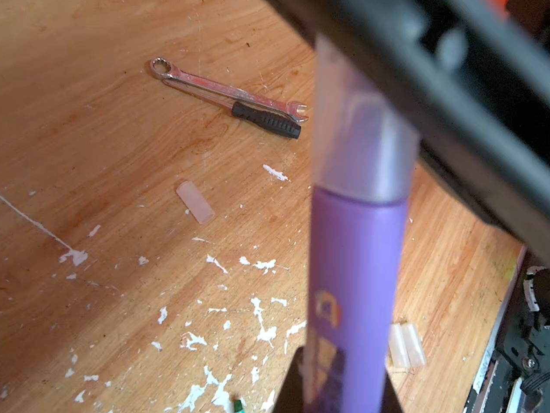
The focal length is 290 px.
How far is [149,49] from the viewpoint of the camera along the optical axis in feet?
1.091

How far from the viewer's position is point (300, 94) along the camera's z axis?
355mm

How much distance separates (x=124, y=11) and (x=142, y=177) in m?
0.183

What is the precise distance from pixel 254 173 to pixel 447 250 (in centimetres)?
24.2

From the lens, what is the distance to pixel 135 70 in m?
0.321

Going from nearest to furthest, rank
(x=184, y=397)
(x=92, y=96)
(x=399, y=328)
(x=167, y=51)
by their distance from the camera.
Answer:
1. (x=184, y=397)
2. (x=399, y=328)
3. (x=92, y=96)
4. (x=167, y=51)

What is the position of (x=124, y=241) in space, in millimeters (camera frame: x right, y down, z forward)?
(-120, 26, 270)

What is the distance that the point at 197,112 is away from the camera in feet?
1.052

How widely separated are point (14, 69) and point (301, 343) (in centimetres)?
33.7

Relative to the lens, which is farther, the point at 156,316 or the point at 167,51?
the point at 167,51

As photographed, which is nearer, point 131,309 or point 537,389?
point 131,309

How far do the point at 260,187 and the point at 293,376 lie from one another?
23.4 centimetres

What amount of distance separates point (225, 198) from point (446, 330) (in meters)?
0.267

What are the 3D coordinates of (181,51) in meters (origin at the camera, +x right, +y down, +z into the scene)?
(-0.099, -0.159, 0.340)

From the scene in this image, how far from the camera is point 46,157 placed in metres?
0.281

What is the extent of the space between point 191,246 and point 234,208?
0.160 ft

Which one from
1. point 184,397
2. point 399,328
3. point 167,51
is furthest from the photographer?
point 167,51

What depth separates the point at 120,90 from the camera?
0.312m

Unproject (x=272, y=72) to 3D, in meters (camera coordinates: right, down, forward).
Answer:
(-0.001, -0.152, 0.356)

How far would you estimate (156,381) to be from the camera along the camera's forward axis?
9.58 inches

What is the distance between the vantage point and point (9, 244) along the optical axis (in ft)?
0.842

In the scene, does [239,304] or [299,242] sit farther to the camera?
[299,242]

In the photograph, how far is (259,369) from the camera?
256 millimetres
